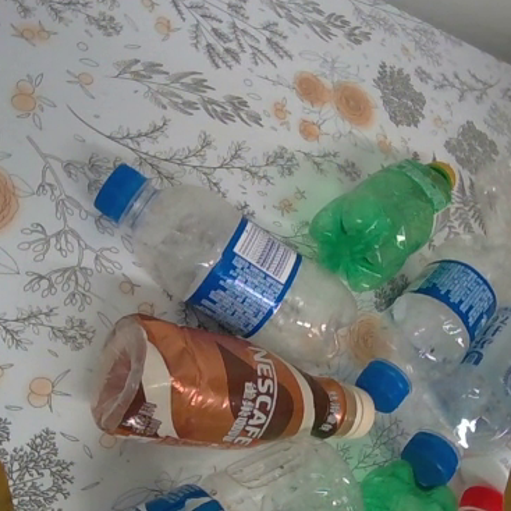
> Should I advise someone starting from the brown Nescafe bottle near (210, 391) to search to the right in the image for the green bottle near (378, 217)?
yes
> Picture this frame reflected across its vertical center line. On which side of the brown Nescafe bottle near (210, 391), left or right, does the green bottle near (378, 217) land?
left
